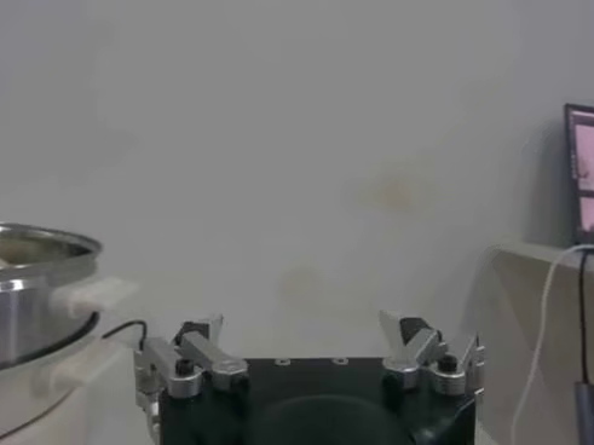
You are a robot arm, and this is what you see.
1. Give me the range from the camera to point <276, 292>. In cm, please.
approx. 69.7 cm
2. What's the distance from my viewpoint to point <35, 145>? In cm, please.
approx. 66.8 cm
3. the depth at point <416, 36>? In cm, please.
approx. 68.6 cm
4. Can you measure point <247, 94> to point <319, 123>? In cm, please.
approx. 13.3 cm
